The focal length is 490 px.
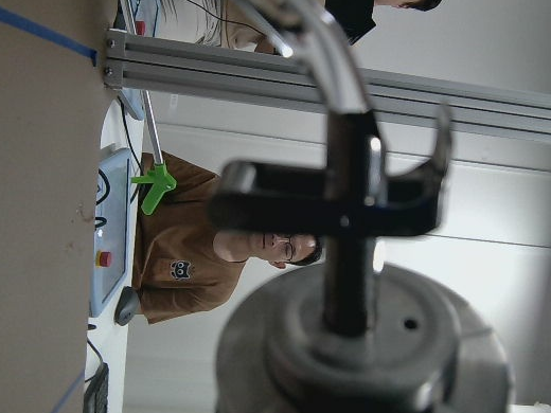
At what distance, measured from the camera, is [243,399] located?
6.06 inches

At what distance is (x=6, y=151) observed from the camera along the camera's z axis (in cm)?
39.2

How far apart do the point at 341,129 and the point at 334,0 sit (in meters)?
1.167

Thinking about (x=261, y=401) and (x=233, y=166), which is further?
(x=233, y=166)

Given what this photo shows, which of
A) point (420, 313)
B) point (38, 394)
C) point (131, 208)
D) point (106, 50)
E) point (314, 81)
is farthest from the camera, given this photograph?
point (131, 208)

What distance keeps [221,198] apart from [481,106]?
54.4cm

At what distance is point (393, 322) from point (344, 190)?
0.051 meters

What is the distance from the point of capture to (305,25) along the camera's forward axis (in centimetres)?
13.7

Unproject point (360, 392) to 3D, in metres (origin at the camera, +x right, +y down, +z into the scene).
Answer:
(0.025, 0.054, 0.142)

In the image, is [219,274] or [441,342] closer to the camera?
[441,342]

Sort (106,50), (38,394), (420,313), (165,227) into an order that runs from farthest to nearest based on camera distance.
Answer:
(165,227) > (106,50) > (38,394) > (420,313)

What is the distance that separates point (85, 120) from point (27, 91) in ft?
0.469

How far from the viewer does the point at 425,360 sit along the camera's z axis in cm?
15.1

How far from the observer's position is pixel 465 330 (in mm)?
171

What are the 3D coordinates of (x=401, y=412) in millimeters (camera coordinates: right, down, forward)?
(36, 59, 142)

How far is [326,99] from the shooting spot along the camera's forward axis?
5.60 inches

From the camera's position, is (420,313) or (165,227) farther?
(165,227)

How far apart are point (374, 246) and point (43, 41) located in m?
0.395

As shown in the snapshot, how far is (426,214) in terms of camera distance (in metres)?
0.149

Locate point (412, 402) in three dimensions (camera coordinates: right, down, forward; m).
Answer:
(0.040, 0.057, 0.142)

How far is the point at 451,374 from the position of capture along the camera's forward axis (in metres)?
0.154

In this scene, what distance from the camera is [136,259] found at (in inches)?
62.21

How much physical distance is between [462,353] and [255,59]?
0.485 meters
